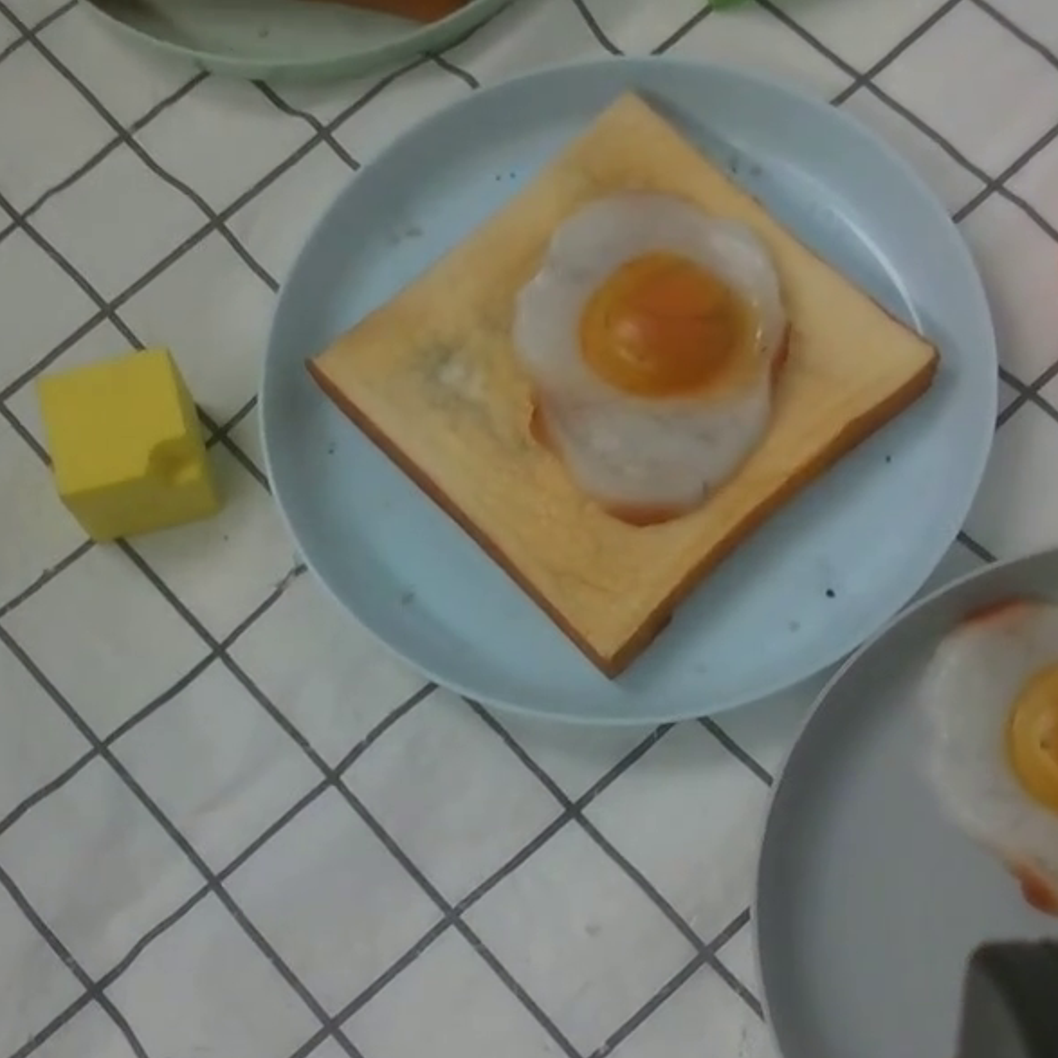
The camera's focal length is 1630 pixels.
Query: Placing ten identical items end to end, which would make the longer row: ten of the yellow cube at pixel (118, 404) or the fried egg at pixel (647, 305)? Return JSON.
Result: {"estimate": "the fried egg"}
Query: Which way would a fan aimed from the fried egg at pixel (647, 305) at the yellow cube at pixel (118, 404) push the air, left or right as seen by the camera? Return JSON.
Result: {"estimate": "left"}
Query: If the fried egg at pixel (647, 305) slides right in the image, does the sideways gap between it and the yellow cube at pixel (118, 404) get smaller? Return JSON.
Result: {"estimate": "no"}
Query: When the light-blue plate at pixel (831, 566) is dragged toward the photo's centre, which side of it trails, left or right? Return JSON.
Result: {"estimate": "right"}
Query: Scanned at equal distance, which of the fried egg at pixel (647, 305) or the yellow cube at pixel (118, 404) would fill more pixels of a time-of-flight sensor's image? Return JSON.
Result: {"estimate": "the fried egg"}
